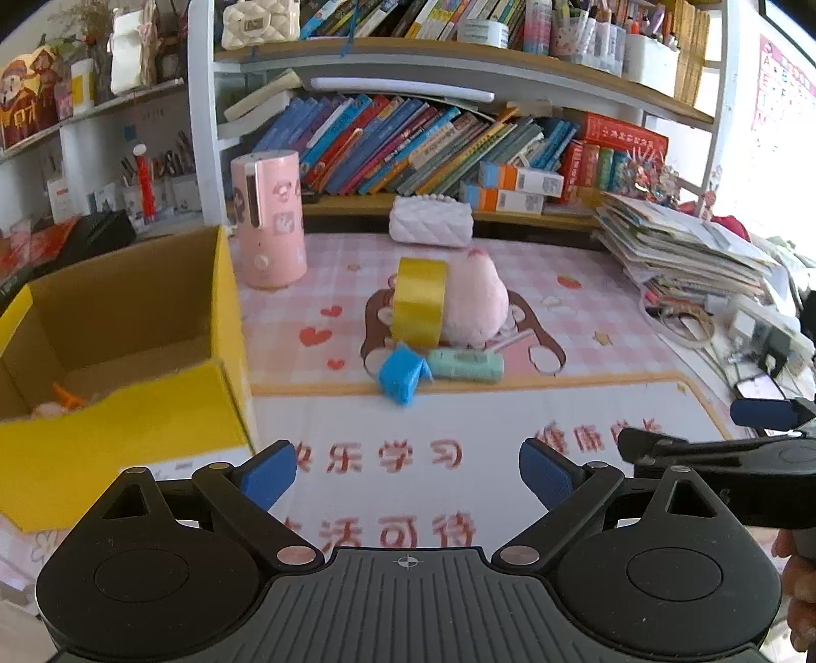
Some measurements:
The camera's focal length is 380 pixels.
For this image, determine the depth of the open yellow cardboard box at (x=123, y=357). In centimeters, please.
32.9 cm.
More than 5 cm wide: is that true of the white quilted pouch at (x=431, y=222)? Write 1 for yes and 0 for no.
1
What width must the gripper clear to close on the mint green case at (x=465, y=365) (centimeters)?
2.7 cm.
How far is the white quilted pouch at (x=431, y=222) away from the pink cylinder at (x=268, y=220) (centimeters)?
23.9 cm.
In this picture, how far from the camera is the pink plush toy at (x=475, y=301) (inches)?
13.1 in.
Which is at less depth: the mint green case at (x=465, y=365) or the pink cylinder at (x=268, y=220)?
The mint green case.
